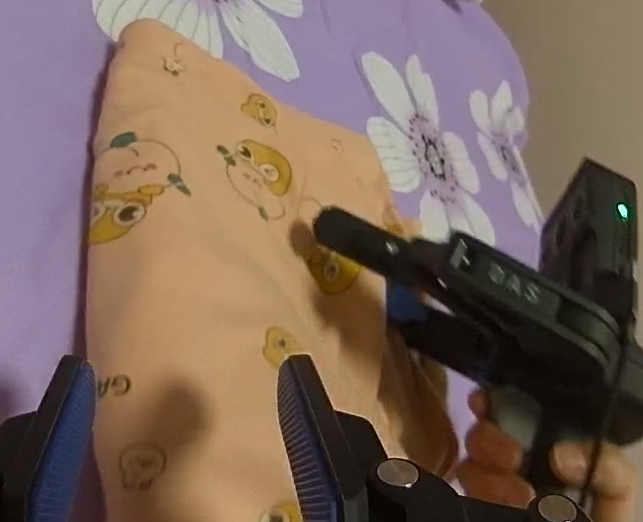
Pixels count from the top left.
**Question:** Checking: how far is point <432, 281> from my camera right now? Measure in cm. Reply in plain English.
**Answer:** The depth is 22.1 cm.

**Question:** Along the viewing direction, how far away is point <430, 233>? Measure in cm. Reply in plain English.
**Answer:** The camera is 43.2 cm from point <430, 233>.

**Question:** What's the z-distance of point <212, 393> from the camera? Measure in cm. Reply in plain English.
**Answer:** Approximately 16.5 cm.

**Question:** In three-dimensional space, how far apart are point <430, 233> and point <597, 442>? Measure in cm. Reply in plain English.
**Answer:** Somewhere around 24.9 cm.

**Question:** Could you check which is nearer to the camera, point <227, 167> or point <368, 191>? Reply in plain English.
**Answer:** Point <227, 167>, by the look of it.

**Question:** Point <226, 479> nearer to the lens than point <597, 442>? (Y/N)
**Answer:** Y

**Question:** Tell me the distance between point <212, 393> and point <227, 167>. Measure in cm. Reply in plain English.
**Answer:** 10.5 cm or so.

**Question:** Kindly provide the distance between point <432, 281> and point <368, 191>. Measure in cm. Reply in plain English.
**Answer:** Best guess: 13.5 cm.

